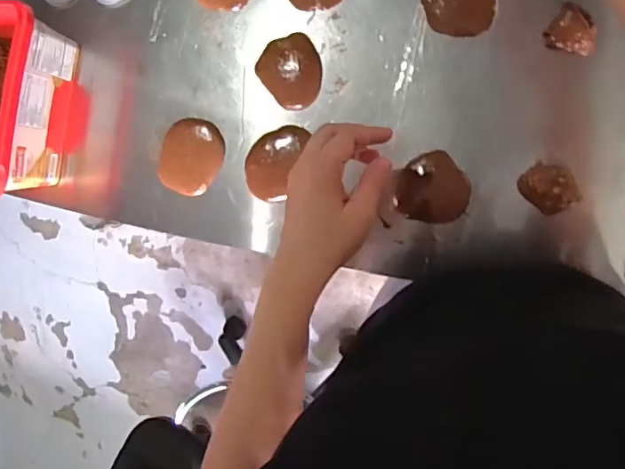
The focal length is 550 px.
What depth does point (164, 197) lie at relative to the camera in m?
0.549

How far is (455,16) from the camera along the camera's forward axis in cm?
47.1

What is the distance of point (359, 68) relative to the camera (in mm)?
496

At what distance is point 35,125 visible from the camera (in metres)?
0.505

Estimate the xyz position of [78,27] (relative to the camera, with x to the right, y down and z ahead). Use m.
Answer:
(-0.292, -0.235, 0.582)

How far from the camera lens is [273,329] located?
376mm

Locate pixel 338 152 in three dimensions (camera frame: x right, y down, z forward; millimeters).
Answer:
(17, -56, 376)

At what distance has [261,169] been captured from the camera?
1.697ft

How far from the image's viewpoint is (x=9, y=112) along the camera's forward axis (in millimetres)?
451

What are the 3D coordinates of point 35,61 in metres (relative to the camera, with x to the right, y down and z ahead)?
(-0.286, -0.161, 0.478)

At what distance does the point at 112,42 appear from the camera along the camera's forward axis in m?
0.561

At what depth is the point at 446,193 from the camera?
48.0 centimetres
